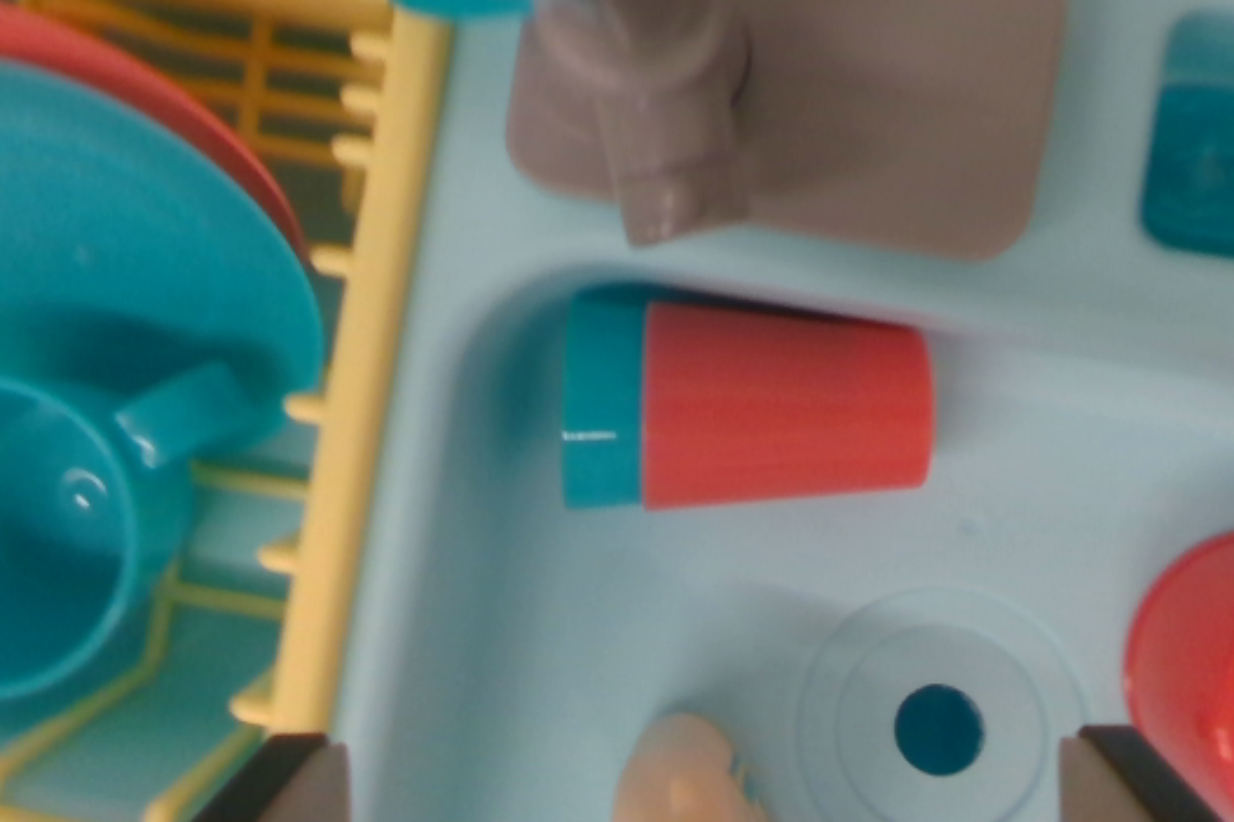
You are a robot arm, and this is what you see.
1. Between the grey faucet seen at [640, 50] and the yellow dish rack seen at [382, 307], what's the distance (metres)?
0.080 m.
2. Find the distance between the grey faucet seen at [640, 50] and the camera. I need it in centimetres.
17.7 cm.
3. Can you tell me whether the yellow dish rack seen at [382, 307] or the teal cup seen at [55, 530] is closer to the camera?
The yellow dish rack.
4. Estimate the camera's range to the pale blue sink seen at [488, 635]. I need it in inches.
11.3 in.
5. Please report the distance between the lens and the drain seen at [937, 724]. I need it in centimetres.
29.5 cm.
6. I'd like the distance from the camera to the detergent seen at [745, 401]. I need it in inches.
10.4 in.
